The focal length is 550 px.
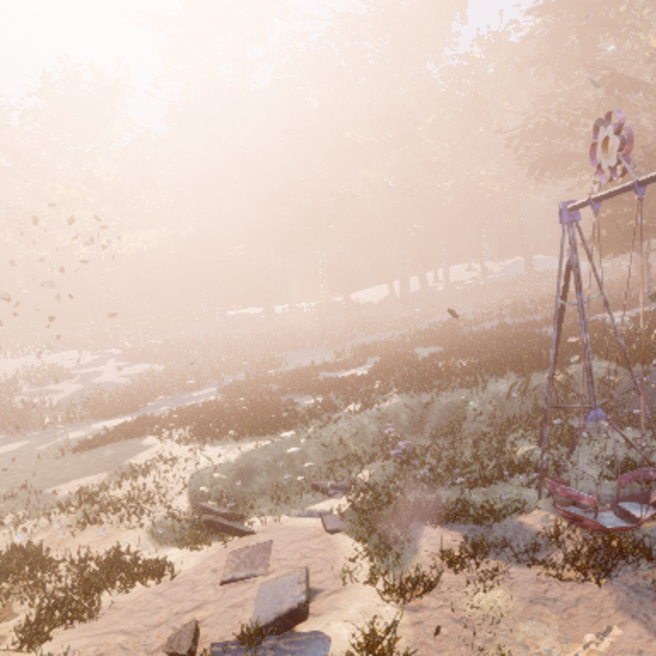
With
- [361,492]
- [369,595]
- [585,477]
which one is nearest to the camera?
[369,595]

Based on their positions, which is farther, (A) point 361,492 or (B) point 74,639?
(A) point 361,492

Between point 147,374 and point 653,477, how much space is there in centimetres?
3881

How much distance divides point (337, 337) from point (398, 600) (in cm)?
4535

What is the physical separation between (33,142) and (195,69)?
20.6 metres

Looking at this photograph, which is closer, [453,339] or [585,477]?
[585,477]

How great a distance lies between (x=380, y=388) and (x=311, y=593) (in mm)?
13669

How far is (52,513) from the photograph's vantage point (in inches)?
663

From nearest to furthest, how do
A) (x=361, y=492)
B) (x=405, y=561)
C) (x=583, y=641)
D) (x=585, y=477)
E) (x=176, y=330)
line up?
(x=583, y=641), (x=405, y=561), (x=585, y=477), (x=361, y=492), (x=176, y=330)

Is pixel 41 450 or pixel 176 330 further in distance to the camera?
pixel 176 330

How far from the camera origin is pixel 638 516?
965cm

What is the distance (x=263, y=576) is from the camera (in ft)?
35.6

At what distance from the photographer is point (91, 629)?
33.0ft

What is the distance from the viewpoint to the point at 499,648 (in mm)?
7231

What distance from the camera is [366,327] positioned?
186 feet

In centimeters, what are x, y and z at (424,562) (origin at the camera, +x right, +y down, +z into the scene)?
(187, 455, 999)

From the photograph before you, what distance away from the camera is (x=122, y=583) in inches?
447

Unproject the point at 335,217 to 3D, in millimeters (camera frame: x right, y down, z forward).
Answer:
(916, -10641, 56479)

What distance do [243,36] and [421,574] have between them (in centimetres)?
6478

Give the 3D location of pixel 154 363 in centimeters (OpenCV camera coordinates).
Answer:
(-1517, 337, 4885)

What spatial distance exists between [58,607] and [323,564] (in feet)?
18.0

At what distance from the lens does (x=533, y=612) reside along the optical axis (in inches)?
320

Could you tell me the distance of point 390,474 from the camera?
15487 mm
